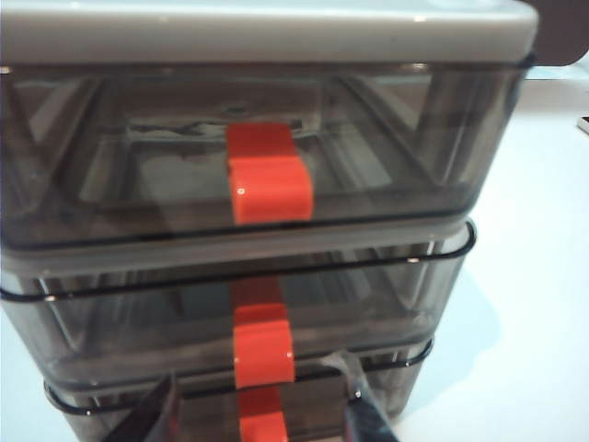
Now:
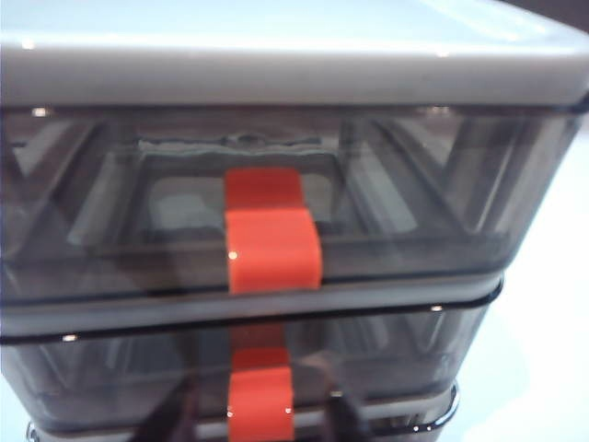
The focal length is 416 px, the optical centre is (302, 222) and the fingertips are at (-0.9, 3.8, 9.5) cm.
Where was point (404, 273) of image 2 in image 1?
[384, 216]
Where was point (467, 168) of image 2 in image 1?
[435, 124]
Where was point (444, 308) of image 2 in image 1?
[420, 260]
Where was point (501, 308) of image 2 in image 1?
[469, 278]
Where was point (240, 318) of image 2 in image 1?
[240, 263]
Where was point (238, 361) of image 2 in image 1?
[242, 309]
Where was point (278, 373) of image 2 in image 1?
[277, 319]
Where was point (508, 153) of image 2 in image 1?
[468, 109]
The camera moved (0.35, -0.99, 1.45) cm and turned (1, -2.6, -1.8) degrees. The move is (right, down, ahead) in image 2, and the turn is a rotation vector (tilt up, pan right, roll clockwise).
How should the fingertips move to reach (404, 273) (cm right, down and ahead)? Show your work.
Match in image 1: (384, 216)
Lens distortion: small
Without the rotation = (384, 216) rotated by (-1, 2.6, 1.8) degrees = (404, 226)
Parallax in y = 226 - 273 = -47 px
Pixels from centre = 226 - 222 = 4 px
Depth = (focal length * move down - pixels from centre * move ahead) / parallax = (416 * (-0.99) - 4 * 1.45) / (-47) = (-411.84 - 5.8) / (-47) = -417.64 / (-47) = 8.9 cm
Right of the camera = (x - centre x) * depth / focal length = (404 - 302) * 8.9 / 416 = 2.2 cm
Down from the camera = (y - centre y) * depth / focal length = (273 - 222) * 8.9 / 416 = 1.1 cm
Offset = (right, down, depth) - fingertips = (2.2, 1.1, 8.9) - (-0.9, 3.8, 9.5) = (3.1, -2.7, -0.6) cm
Between the fingers? no
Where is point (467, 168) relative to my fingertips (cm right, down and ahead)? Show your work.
Match in image 1: (435, 124)
Lens distortion: small
Without the rotation = (435, 124) rotated by (-1, 2.6, 1.8) degrees = (459, 135)
Parallax in y = 135 - 168 = -33 px
Pixels from centre = 135 - 222 = -87 px
Depth = (focal length * move down - pixels from centre * move ahead) / parallax = (416 * (-0.99) - (-87) * 1.45) / (-33) = (-411.84 - (-126.15)) / (-33) = -285.69 / (-33) = 8.7 cm
Right of the camera = (x - centre x) * depth / focal length = (467 - 302) * 8.7 / 416 = 3.5 cm
Down from the camera = (y - centre y) * depth / focal length = (168 - 222) * 8.7 / 416 = -1.1 cm
Offset = (right, down, depth) - fingertips = (3.5, -1.1, 8.7) - (-0.9, 3.8, 9.5) = (4.4, -4.9, -0.8) cm
Between the fingers? no
